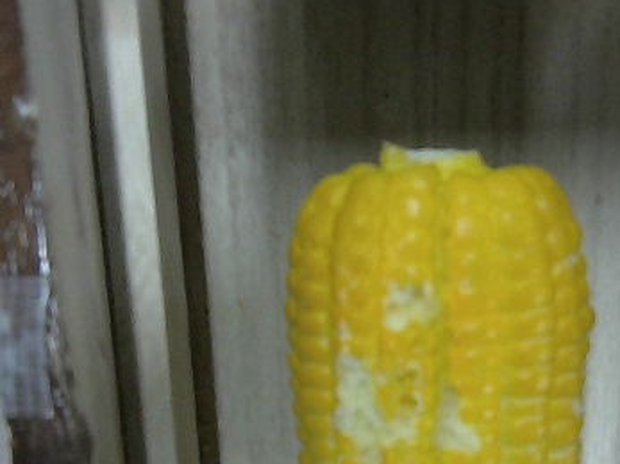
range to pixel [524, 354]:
4.5 in.
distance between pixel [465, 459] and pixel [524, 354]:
0.7 in.
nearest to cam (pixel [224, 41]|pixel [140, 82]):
Pixel [140, 82].
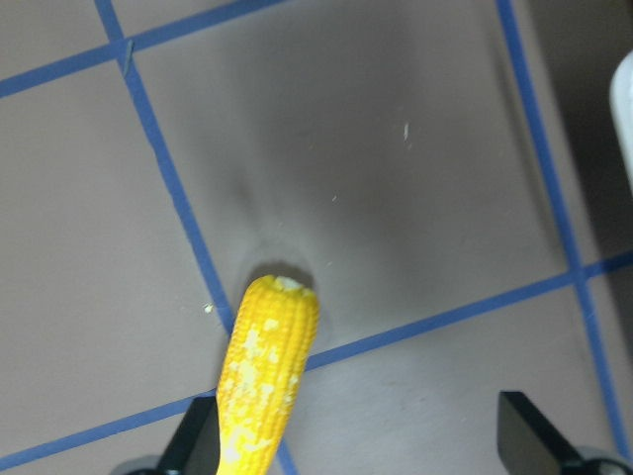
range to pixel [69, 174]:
11.7 in.
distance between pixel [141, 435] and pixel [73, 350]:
3.1 in.
